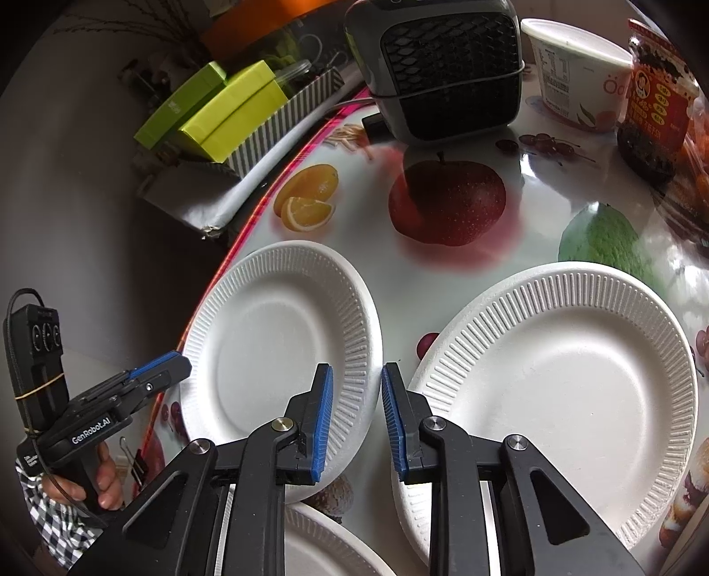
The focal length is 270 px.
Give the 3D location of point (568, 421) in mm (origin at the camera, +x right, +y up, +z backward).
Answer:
(106, -59, -94)

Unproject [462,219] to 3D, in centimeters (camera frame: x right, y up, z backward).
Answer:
(6.9, 5.1, -15.7)

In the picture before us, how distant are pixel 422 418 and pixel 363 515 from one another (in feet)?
0.292

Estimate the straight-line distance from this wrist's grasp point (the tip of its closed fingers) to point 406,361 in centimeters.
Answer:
2.9

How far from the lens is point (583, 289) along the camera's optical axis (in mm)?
101

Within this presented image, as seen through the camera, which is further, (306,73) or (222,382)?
(306,73)

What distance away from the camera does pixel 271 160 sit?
0.312 meters

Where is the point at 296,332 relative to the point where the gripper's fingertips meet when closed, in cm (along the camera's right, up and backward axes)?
(-3.6, 1.7, -3.6)

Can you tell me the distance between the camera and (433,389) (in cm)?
11.8

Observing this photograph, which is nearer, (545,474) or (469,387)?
(545,474)

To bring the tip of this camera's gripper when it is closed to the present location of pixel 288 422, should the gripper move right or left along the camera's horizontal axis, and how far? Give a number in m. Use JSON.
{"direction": "left", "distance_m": 0.021}

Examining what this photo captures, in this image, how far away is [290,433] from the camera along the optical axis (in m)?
0.071

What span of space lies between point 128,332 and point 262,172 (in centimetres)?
90.3

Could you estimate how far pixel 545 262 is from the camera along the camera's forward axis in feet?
0.415

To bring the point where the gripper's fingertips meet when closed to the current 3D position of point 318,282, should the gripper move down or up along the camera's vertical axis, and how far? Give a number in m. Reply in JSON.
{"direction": "up", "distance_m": 0.048}

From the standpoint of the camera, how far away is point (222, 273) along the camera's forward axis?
9.31 inches

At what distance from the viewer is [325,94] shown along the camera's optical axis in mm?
313

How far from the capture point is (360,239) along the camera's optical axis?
0.182 m

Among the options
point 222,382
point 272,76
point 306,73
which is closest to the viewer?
point 222,382

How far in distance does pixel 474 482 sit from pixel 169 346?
118.6 centimetres

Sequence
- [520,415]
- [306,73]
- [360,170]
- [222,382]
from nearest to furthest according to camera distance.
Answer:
[520,415] < [222,382] < [360,170] < [306,73]

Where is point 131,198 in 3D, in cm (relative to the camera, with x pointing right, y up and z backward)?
(-73.8, 34.3, -63.8)

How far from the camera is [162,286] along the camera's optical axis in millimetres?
849

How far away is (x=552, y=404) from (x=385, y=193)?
0.174 m

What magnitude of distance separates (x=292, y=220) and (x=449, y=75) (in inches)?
6.49

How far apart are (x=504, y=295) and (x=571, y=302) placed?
38mm

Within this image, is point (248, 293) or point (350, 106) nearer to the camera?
point (248, 293)
